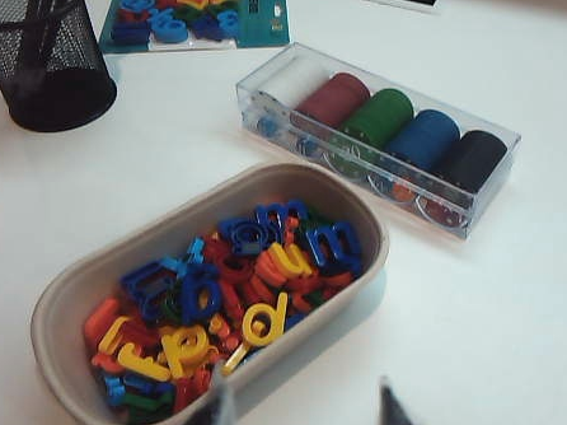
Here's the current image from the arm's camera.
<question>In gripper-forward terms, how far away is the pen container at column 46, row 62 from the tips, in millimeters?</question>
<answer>Around 333 mm.</answer>
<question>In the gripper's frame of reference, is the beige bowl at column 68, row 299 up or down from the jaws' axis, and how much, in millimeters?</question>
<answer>137 mm down.</answer>
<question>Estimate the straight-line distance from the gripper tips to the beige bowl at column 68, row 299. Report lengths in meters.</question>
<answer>Around 0.26 m.</answer>
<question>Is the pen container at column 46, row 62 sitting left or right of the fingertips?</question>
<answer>Left.</answer>
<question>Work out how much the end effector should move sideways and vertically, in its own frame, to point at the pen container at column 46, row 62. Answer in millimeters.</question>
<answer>223 mm to the left; 73 mm down.</answer>
